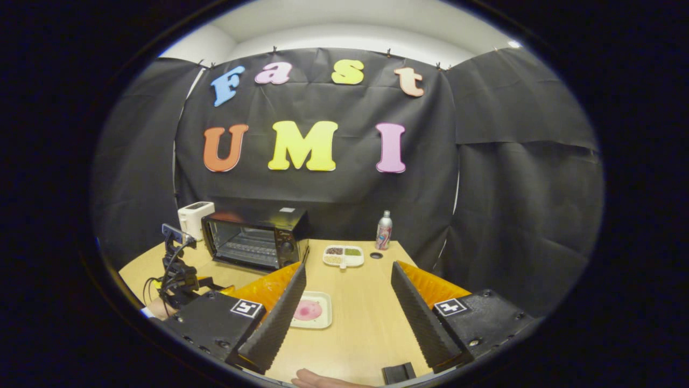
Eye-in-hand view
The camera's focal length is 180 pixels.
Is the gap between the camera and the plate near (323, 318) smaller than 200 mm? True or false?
False.
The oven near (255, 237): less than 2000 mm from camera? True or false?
True.
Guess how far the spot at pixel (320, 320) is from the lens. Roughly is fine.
The estimated depth of the spot at pixel (320, 320) from the camera is 315 mm.
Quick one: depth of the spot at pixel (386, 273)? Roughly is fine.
The range from the camera to the spot at pixel (386, 273) is 558 mm.
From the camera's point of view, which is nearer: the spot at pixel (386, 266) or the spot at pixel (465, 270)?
Between the spot at pixel (386, 266) and the spot at pixel (465, 270), the lens is nearest to the spot at pixel (386, 266).
